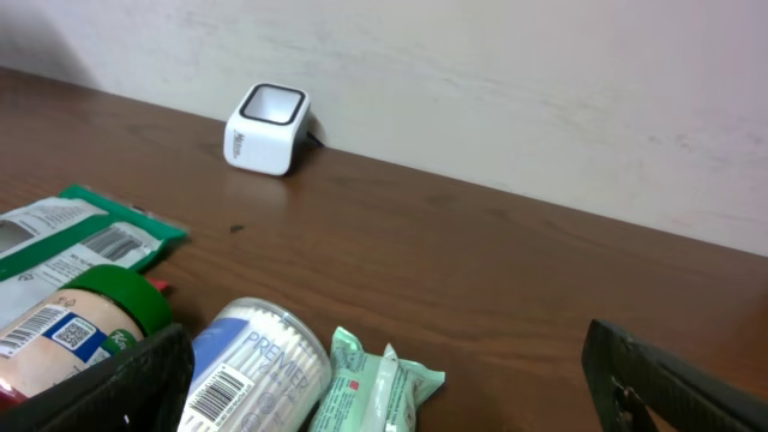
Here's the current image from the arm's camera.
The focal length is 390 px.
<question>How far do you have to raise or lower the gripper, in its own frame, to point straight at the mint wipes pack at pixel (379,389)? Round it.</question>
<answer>Shift 0.12m down.</answer>
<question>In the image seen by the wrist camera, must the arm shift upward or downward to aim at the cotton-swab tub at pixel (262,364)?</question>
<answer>Should be down.</answer>
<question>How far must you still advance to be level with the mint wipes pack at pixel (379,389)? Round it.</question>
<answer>0.10m in the pointing direction.</answer>
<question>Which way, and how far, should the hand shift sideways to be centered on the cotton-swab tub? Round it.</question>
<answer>It's 0.06m to the left.</answer>
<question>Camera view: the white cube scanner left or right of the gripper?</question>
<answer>Left!</answer>
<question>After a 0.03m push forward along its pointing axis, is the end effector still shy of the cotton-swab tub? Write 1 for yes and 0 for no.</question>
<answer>1</answer>
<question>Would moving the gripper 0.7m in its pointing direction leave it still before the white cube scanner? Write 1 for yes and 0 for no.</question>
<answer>0</answer>
